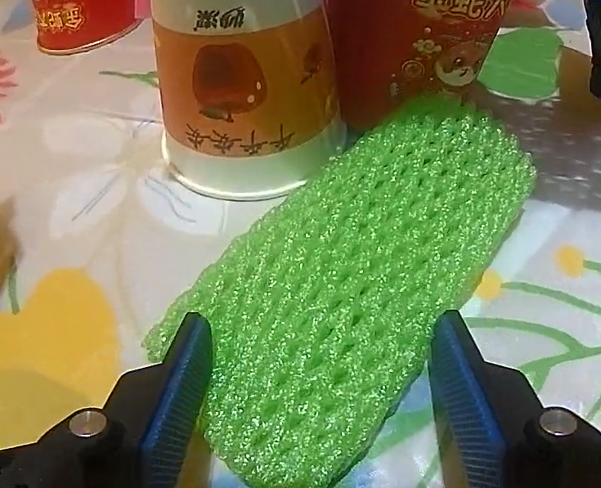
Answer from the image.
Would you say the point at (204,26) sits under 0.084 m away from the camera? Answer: No.
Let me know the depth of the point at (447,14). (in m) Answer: Close to 0.139 m.
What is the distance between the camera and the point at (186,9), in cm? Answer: It's roughly 12.7 cm from the lens.
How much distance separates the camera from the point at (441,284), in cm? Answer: The camera is 12.4 cm from the point at (441,284).
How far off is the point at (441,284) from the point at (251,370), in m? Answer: roughly 0.051 m
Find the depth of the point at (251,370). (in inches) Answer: I'd say 4.4 in.
